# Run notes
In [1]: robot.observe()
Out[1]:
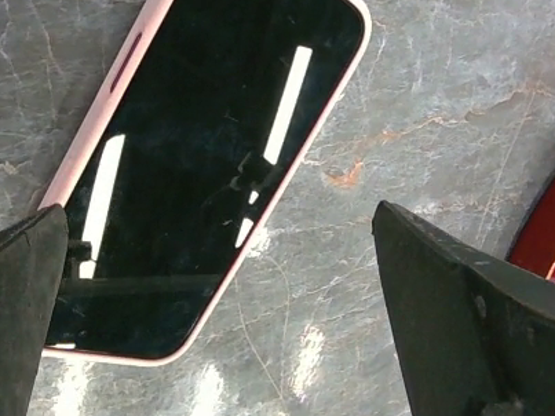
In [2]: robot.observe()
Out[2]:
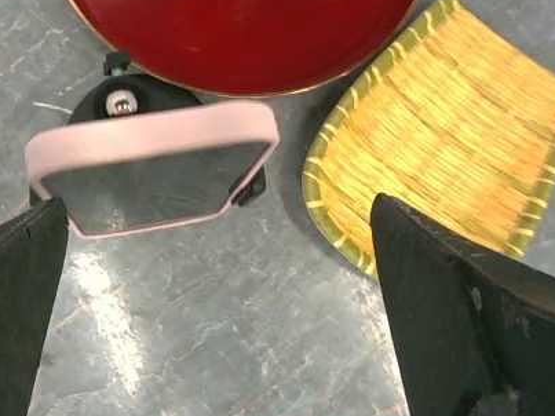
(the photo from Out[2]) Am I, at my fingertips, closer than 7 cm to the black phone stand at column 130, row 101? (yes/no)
No
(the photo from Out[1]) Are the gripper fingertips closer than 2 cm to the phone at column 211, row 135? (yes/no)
No
